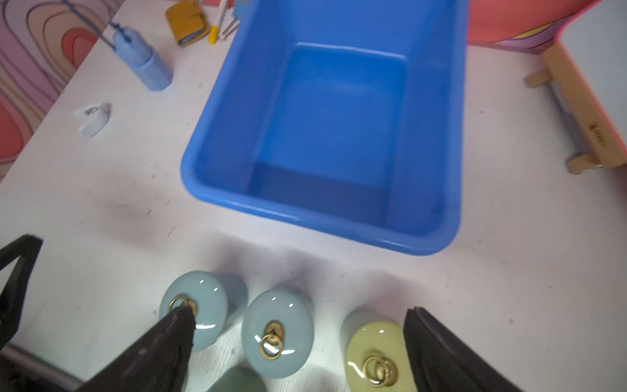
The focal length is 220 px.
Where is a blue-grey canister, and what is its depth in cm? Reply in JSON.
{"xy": [209, 297], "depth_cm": 24.7}
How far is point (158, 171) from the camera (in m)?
0.406
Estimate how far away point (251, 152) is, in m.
0.375
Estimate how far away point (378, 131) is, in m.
0.390
